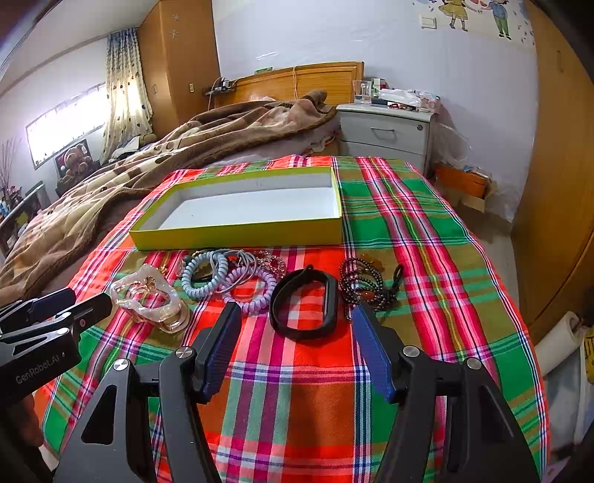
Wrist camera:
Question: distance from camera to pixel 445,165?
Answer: 89.1cm

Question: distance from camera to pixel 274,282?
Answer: 20.1cm

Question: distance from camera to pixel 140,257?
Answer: 25.9cm

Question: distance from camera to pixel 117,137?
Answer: 168.7cm

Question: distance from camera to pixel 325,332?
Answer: 15.9cm

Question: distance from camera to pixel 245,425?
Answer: 11.1cm

